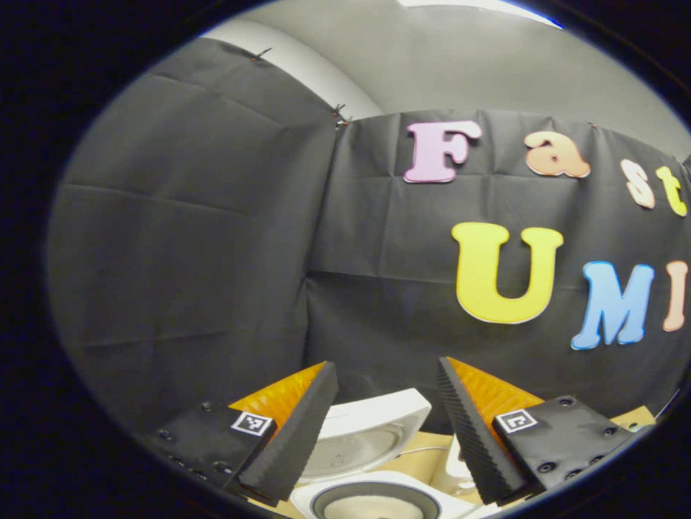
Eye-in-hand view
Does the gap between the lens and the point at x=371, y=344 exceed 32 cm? Yep.
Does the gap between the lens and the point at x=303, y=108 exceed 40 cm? Yep.
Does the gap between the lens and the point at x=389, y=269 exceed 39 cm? Yep.
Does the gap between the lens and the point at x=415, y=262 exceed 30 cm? Yep.
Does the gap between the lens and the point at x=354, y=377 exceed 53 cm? Yep.
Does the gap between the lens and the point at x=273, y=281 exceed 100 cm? Nope.
